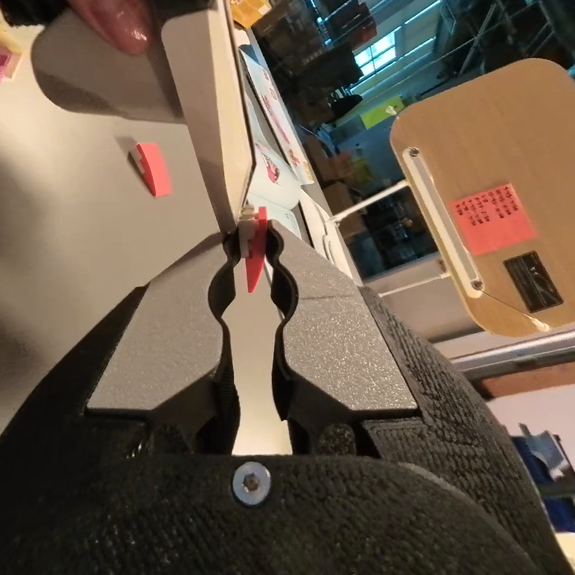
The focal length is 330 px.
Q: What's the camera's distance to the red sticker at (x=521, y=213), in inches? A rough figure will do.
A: 18 inches
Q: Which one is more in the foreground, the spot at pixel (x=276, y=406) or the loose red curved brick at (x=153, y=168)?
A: the loose red curved brick at (x=153, y=168)
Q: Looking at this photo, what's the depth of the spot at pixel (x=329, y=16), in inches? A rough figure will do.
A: 150 inches
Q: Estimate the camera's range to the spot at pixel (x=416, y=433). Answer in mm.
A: 66 millimetres
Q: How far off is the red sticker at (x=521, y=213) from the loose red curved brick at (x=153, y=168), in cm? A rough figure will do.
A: 46 centimetres
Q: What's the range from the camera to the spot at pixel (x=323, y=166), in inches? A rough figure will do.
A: 118 inches
